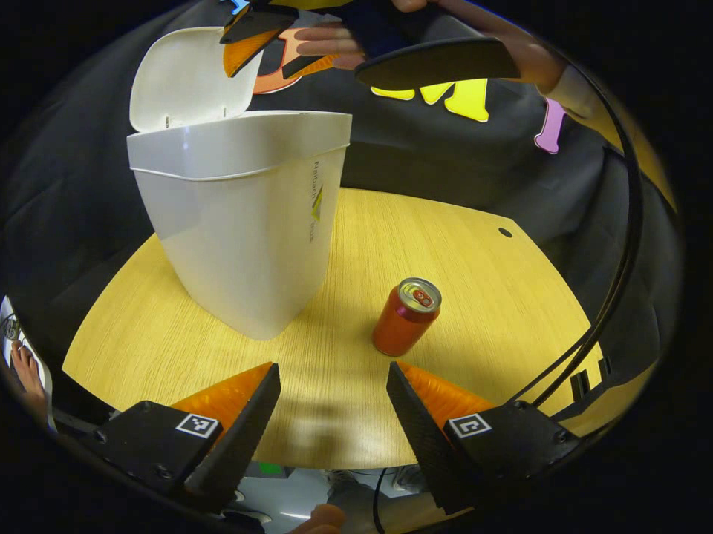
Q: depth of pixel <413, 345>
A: Pixel <413, 345> sits about 27.4 cm away.
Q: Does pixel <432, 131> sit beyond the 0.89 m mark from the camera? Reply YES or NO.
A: NO
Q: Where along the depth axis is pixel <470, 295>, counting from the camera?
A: Around 39.8 cm.
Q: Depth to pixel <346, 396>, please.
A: Looks like 23.0 cm.
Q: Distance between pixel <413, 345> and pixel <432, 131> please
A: It's about 59.9 cm.
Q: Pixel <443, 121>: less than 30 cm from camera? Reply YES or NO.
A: NO
